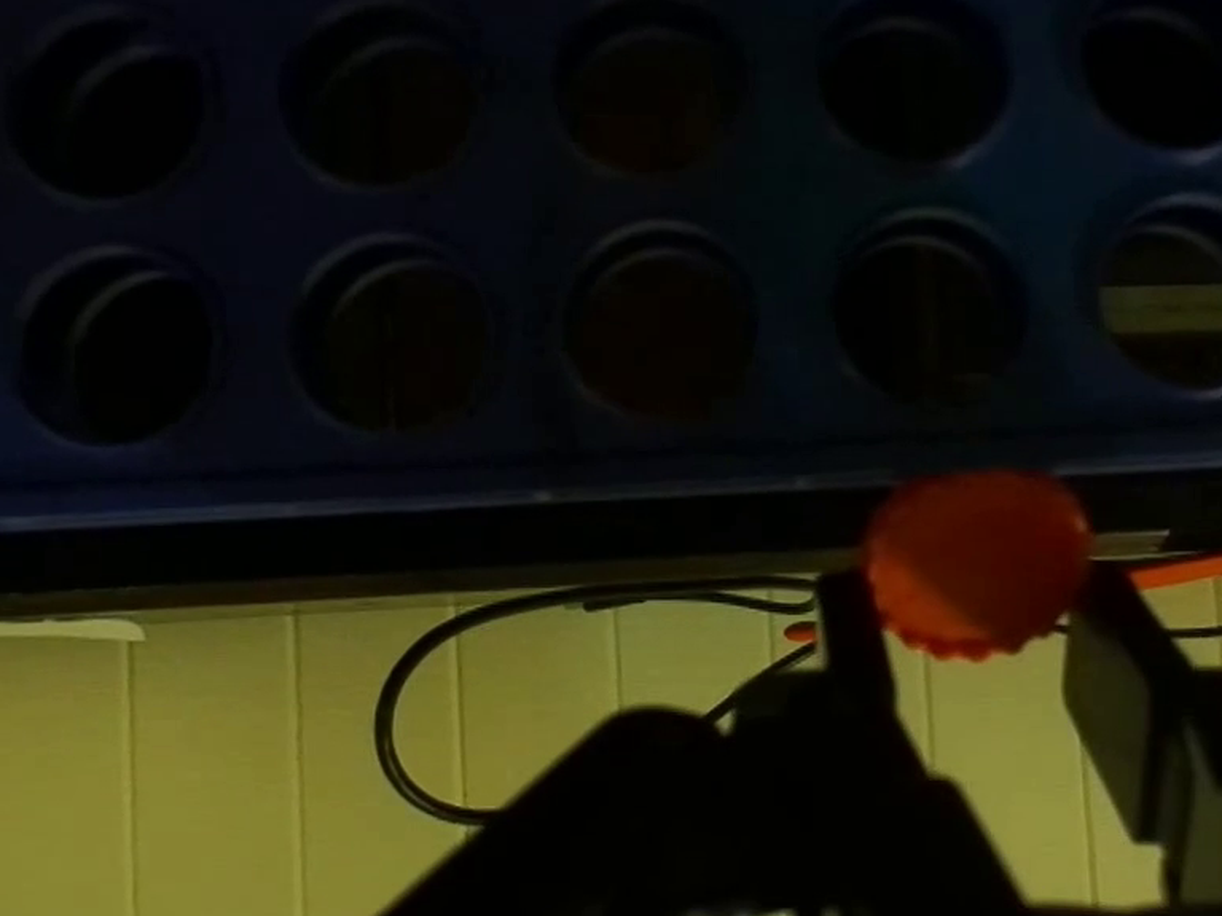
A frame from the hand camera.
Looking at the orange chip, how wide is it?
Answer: The orange chip: about 3.1 centimetres.
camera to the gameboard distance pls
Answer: About 15.4 centimetres.
